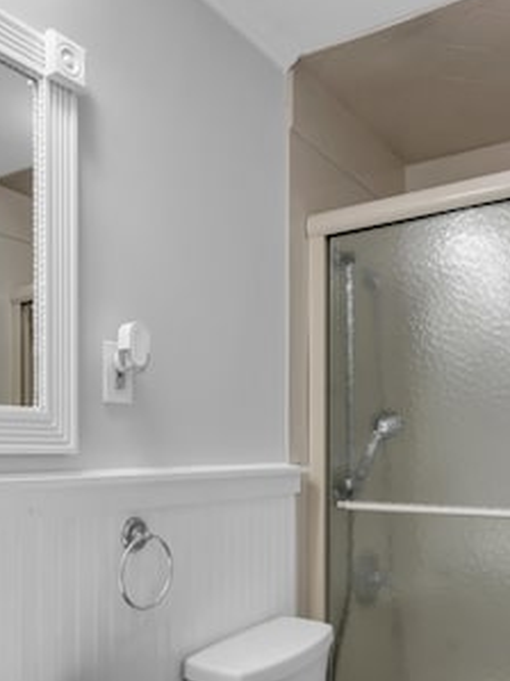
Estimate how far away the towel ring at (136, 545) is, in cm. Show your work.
Opposite edges: (143, 518), (135, 611)
Real size ~ 18.0 cm
Size in pixels = sqrt((143 - 135)**2 + (611 - 518)**2) = 93 px
Focal length ~ 760 px
Depth = focal length * real size / size in pixels = 760 * 18.0 / 93 = 147.1 cm
